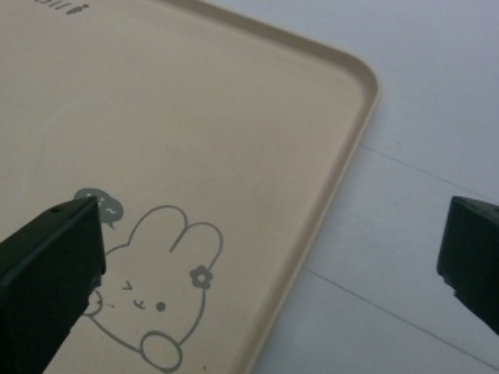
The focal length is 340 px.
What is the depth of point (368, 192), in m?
0.201
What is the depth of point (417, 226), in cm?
19.1
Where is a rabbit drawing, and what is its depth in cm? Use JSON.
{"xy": [158, 287], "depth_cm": 17.1}
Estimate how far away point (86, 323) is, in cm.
16.3
